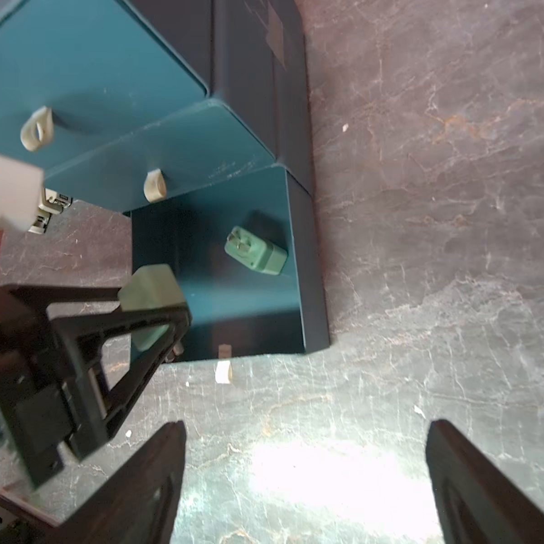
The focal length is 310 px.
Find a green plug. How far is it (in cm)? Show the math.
Pixel: (259, 255)
Opposite edges: (227, 238), (282, 267)
Size in the image = sqrt((282 - 227)^2 + (267 - 238)^2) = 62 px
Actual size: about 5.7 cm
Distance = focal length * actual size / size in the image = 310 * 5.7 / 62 = 28.5 cm
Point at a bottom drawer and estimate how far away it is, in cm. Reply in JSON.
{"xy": [256, 312], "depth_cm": 30.9}
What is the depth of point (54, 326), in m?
0.14
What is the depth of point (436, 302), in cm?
24.5
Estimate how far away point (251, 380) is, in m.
0.30
